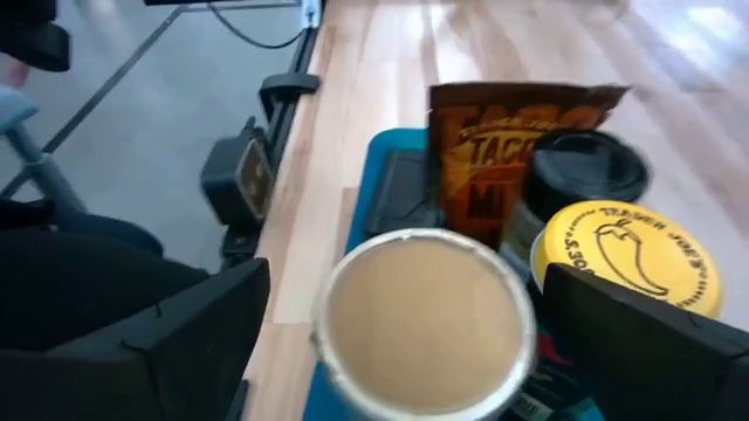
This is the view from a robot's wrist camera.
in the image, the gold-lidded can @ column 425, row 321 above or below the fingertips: below
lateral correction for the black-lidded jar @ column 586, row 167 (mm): 70 right
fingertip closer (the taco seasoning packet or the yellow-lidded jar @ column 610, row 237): yellow-lidded jar
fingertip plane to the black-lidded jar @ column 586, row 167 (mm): 45
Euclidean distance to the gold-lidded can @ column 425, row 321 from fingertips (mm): 13
